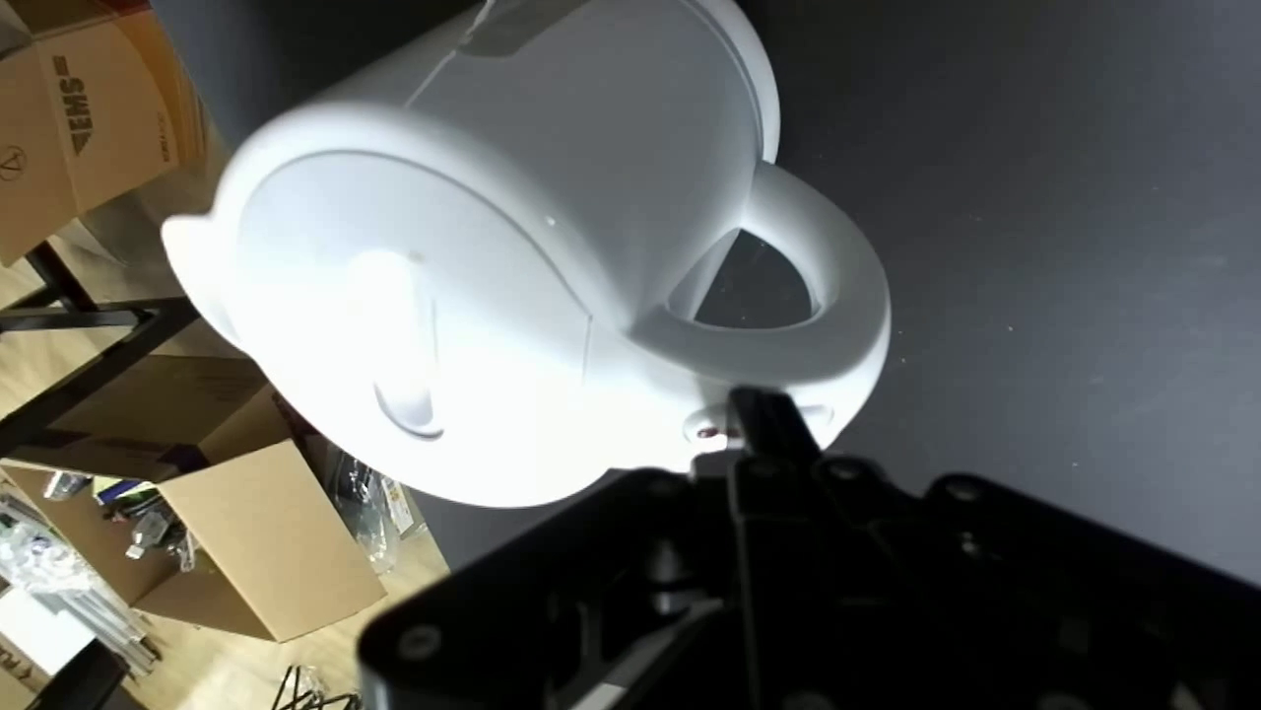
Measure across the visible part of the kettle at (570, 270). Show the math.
Actual span ≈ 18.7 cm
Edges: (304, 416), (775, 158)
Span in the image = √((775 - 304)² + (416 - 158)²) = 537 px
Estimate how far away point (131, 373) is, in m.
1.864
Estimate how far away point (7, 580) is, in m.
2.925
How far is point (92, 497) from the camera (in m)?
1.818
